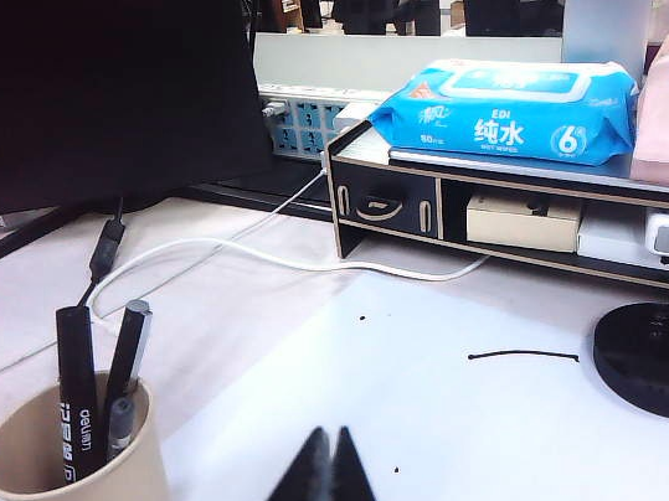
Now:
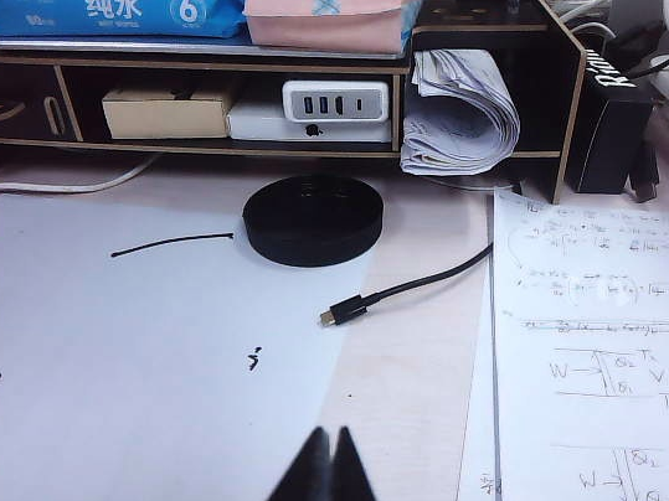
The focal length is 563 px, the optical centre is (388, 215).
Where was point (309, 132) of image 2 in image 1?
[664, 260]
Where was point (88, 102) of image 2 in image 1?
[453, 207]
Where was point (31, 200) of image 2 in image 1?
[390, 281]
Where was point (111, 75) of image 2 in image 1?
[474, 184]
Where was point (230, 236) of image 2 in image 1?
[575, 358]
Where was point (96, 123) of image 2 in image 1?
[455, 225]
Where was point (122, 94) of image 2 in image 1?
[483, 204]
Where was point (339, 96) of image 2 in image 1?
out of view
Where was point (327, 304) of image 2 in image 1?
out of view
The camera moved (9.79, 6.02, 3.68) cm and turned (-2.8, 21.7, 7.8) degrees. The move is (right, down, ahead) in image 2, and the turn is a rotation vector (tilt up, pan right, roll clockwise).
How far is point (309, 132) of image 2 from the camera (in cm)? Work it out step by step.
In image 1: (664, 260)
Lens distortion: small
Without the rotation = (664, 260) rotated by (2.8, -21.7, -7.8) degrees = (433, 209)
Parallax in x = 433 - 309 = 124 px
Pixels from centre = 433 - 388 = 45 px
Depth = (focal length * move right - pixels from centre * move ahead) / parallax = (563 * 9.79 - 45 * 3.68) / 124 = (5511.77 - 165.6) / 124 = 5346.17 / 124 = 43.1 cm
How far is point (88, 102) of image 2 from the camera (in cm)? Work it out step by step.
In image 1: (453, 207)
Lens distortion: small
Without the rotation = (453, 207) rotated by (2.8, -21.7, -7.8) degrees = (233, 184)
Parallax in x = 233 - 88 = 145 px
Pixels from centre = 233 - 388 = -155 px
Depth = (focal length * move right - pixels from centre * move ahead) / parallax = (563 * 9.79 - (-155) * 3.68) / 145 = (5511.77 - (-570.4)) / 145 = 6082.17 / 145 = 41.9 cm
